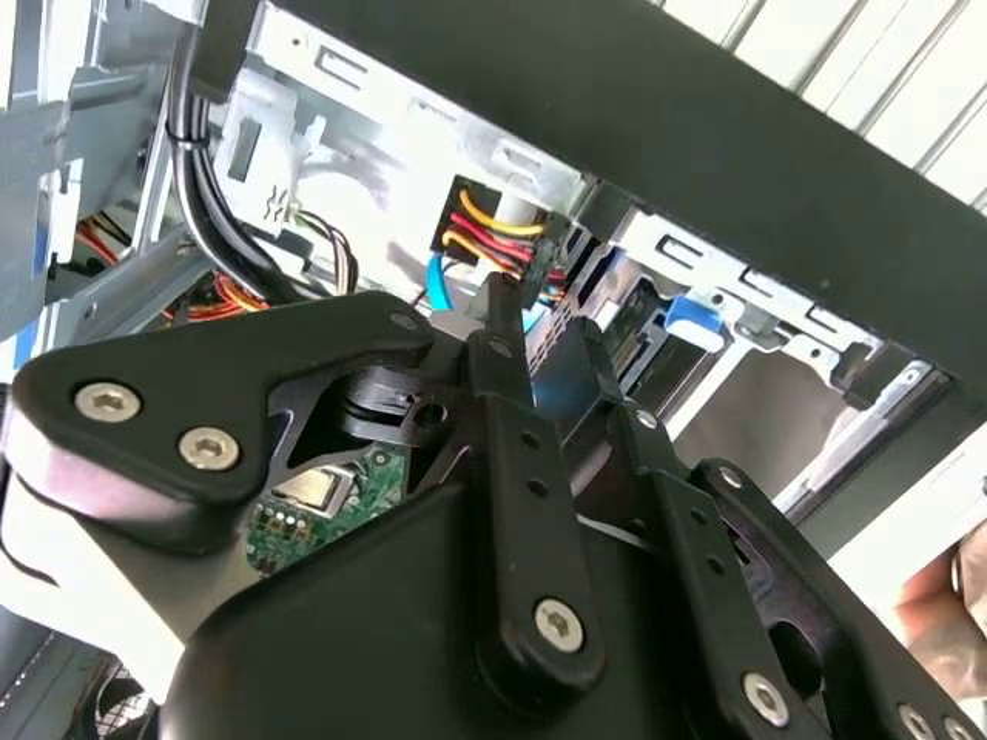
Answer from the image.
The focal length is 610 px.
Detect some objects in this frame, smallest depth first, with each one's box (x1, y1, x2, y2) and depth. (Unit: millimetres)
yellow and red wire: [441, 190, 566, 301]; 159 mm
blue plastic latch: [663, 296, 725, 353]; 170 mm
black cable bundle: [167, 29, 324, 305]; 206 mm
yellow and red wire: [76, 220, 267, 322]; 263 mm

